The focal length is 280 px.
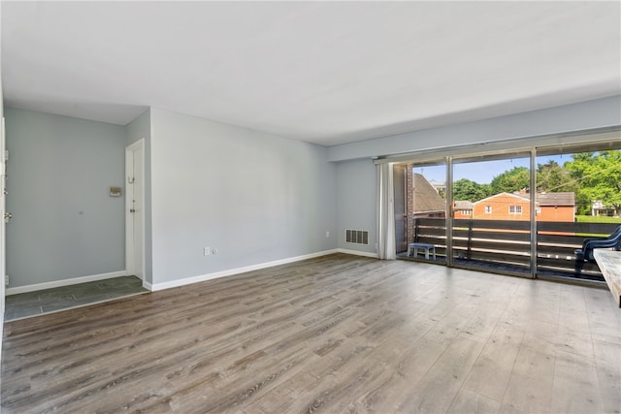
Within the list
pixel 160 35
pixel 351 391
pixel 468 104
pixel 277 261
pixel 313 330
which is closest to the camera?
pixel 351 391

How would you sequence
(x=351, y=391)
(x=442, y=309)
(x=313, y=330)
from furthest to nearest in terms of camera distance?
(x=442, y=309), (x=313, y=330), (x=351, y=391)

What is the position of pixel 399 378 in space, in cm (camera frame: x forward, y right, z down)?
(193, 61, 117)

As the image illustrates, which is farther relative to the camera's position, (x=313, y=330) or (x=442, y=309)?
(x=442, y=309)

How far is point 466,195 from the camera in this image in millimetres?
5090

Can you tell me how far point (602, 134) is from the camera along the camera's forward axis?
3693 mm

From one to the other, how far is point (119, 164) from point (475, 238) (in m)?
6.19

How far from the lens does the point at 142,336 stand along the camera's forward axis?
8.35 feet

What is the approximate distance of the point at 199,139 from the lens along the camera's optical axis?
4.28 metres

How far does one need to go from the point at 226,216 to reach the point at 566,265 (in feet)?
17.4

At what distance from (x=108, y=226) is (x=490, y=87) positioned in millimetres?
5618

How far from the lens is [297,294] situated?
12.1 feet

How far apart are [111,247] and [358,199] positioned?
4.77 metres

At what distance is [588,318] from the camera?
2.89 meters

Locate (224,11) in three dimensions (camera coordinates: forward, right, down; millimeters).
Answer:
(1893, -574, -1309)

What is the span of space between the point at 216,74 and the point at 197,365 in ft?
8.53

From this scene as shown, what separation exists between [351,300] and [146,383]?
2259mm

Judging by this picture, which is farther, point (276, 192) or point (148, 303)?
point (276, 192)

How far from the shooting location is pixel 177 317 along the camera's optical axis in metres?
2.96

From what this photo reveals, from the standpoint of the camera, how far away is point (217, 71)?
2758mm

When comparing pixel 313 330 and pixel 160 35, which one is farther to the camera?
pixel 313 330

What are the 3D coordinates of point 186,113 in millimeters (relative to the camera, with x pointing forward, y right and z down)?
(4105, -1793, -1350)

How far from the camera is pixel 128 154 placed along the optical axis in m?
4.58
